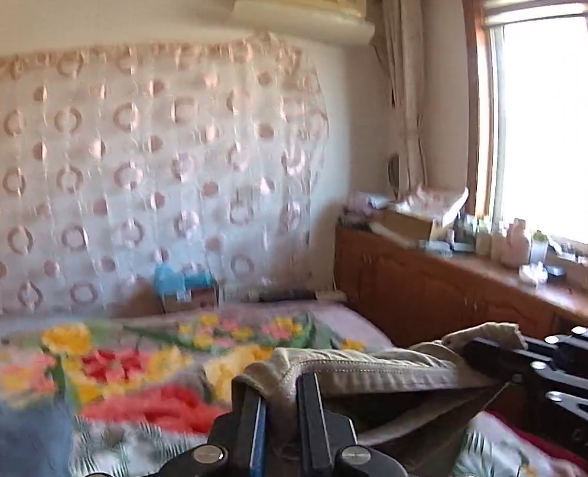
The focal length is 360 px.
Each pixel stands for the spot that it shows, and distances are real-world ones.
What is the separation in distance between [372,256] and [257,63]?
1393mm

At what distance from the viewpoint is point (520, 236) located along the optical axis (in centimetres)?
154.0

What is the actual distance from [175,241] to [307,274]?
0.92 metres

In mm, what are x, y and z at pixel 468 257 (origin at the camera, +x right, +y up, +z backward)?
(909, -74, -1757)

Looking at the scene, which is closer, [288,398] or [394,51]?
[288,398]

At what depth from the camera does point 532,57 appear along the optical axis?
1.60 metres

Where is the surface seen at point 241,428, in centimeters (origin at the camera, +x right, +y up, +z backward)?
(-1.3, -4.9, -8.5)

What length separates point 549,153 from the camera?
5.260 feet

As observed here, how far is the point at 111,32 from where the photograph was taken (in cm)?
170.2

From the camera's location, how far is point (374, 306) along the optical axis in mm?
2175

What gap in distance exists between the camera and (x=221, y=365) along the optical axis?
3.605 feet

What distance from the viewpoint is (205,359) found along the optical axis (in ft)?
3.68

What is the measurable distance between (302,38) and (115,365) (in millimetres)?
2181

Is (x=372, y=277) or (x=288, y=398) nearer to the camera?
(x=288, y=398)

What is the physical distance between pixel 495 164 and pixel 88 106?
2343 millimetres

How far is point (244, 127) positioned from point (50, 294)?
5.050ft

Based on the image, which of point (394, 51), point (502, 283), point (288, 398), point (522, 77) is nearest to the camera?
point (288, 398)

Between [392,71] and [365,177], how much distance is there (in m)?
0.80

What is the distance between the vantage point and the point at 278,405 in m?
0.10

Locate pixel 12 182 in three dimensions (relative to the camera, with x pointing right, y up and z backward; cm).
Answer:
(-158.5, 39.6, -162.4)

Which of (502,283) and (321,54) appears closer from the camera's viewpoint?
(502,283)

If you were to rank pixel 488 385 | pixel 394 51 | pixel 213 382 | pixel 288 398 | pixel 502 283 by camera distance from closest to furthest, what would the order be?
pixel 288 398 < pixel 488 385 < pixel 213 382 < pixel 502 283 < pixel 394 51

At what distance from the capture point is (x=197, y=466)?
65 millimetres
